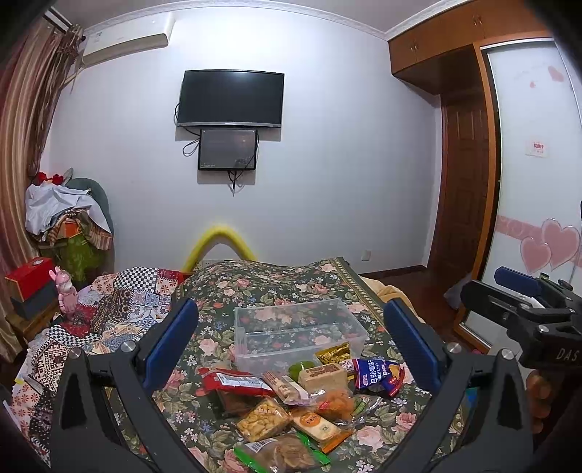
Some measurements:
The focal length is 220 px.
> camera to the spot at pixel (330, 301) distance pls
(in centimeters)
About 51.9 cm.
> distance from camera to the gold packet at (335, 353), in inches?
About 14.1 in.
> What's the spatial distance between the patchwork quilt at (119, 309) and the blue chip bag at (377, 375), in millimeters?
About 978 mm.
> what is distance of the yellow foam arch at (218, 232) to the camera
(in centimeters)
About 153.1 cm.
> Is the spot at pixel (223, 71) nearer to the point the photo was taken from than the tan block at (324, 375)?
No.
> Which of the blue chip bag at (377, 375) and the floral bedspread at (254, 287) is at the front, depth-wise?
The blue chip bag.
